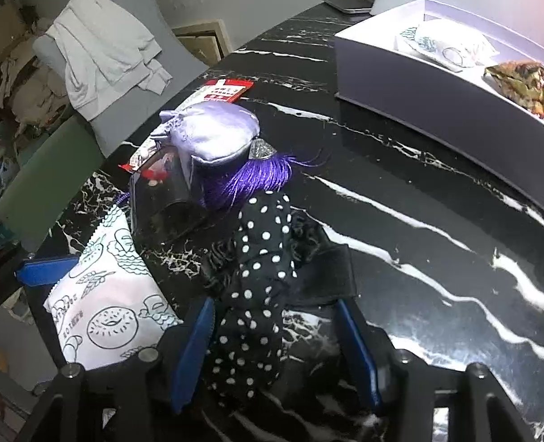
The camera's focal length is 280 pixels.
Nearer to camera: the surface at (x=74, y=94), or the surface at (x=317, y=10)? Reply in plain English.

Depth-wise, of the surface at (x=74, y=94) and the surface at (x=317, y=10), the nearer is the surface at (x=317, y=10).

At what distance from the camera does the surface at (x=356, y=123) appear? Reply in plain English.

Seen from the camera, the surface at (x=356, y=123) lies at a depth of 19.3 cm.

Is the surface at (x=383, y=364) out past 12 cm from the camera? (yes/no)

No.

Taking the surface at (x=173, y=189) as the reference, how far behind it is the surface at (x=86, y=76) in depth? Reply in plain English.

The camera's distance to the surface at (x=86, y=76) is greater than its distance to the surface at (x=173, y=189) by 45.1 cm.

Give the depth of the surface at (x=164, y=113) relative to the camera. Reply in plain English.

From the viewpoint of this photo, the surface at (x=164, y=113) is 18.8 cm away.

